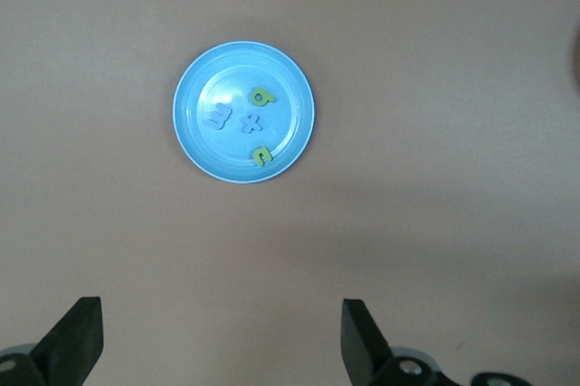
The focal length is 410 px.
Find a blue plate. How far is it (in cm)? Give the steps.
Location: (210, 81)
Opposite edges: (172, 112), (314, 112)
Span in pixels = 314 - 172 = 142 px
Real span ≈ 20.0 cm
Depth = focal length * real span / span in pixels = 410 * 20.0 / 142 = 57.7 cm
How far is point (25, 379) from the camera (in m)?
0.099
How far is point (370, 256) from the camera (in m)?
0.622
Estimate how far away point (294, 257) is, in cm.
62.3
